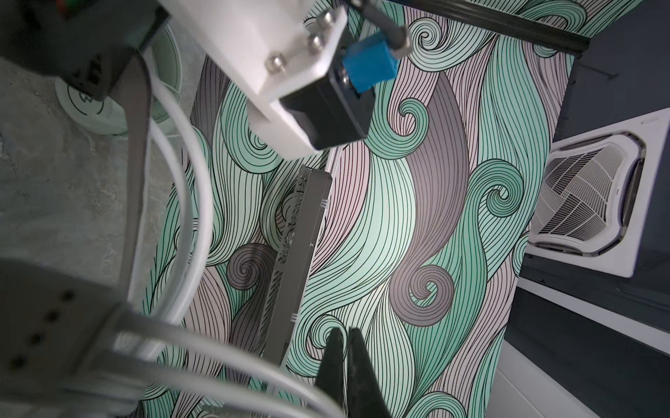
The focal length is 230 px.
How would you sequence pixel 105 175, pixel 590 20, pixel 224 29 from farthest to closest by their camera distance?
pixel 590 20 → pixel 105 175 → pixel 224 29

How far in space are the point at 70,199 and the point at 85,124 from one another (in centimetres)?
13.5

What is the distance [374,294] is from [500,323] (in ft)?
1.149

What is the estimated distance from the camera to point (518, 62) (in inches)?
25.42

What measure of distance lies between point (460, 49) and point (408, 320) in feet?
2.292

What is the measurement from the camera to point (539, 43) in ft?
2.112

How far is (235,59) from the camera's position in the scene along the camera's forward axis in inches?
2.88

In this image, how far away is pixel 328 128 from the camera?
0.308ft

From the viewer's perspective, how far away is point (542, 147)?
0.650 m

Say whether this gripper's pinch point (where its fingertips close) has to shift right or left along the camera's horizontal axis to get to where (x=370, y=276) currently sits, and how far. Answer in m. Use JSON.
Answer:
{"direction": "right", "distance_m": 0.072}

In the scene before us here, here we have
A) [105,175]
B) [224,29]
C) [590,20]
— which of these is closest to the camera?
[224,29]

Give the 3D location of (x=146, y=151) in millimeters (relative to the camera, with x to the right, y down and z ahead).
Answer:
(-89, -23, 106)

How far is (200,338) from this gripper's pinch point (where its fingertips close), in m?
0.050

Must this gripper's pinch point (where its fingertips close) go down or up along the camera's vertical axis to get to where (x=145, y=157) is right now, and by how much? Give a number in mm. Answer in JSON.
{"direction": "up", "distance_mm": 71}

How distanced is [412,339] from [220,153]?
2.284 ft

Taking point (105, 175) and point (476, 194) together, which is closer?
point (105, 175)

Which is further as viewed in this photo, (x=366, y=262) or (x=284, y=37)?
(x=366, y=262)

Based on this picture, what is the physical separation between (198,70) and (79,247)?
0.437m

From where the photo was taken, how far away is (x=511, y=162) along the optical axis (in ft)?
2.116

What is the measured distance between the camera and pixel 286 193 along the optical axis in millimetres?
639

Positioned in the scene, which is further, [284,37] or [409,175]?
[409,175]

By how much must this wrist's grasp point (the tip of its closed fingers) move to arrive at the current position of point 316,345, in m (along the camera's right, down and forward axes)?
(-0.074, 0.296, 0.530)

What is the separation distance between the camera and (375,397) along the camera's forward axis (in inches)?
2.59

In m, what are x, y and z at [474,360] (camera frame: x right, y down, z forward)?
(0.346, 0.389, 0.632)

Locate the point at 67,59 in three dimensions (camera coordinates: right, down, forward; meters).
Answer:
(-0.077, -0.038, 0.065)

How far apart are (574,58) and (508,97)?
0.215m

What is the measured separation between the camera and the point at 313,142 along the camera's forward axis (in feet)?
0.334
